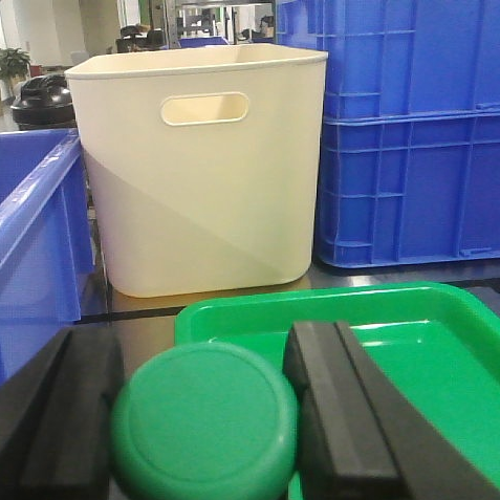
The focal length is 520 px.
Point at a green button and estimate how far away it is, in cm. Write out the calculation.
Location: (204, 416)
Edge pixels: (112, 422), (296, 422)
Span in pixels = 296 − 112 = 184 px
Real span ≈ 3.3 cm
Depth = focal length × real span ÷ span in pixels = 520 × 3.3 ÷ 184 = 9.3 cm
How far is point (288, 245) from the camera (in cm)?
52.7
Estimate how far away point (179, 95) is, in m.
0.451
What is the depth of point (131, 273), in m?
0.523
